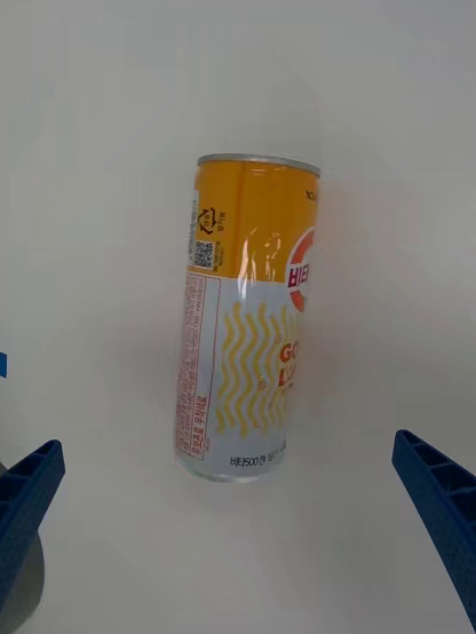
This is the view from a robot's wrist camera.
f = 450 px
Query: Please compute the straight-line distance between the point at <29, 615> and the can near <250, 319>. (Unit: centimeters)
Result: ~32.5 centimeters
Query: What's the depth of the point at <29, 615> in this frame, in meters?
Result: ~0.336 meters
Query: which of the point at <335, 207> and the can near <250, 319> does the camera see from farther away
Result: the point at <335, 207>
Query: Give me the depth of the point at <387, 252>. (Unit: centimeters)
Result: ~19.3 centimeters
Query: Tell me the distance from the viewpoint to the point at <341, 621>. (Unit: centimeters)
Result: ~21.9 centimeters
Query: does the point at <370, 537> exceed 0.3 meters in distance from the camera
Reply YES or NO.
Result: NO
